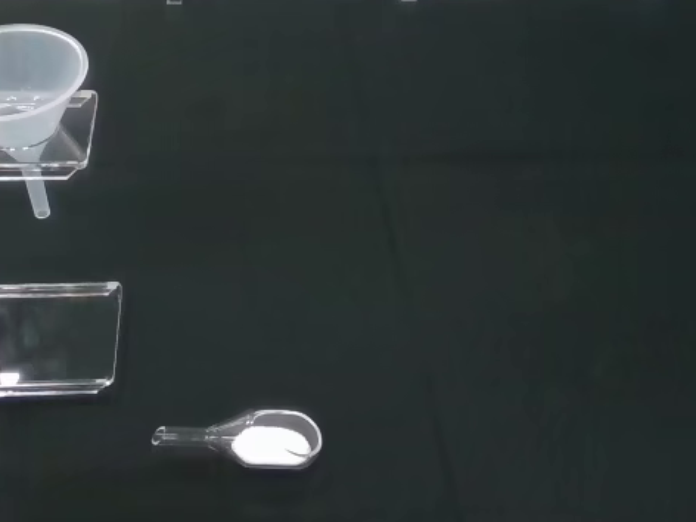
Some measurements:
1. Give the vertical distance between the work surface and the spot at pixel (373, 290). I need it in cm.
0.0
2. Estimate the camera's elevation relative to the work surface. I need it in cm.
49.8
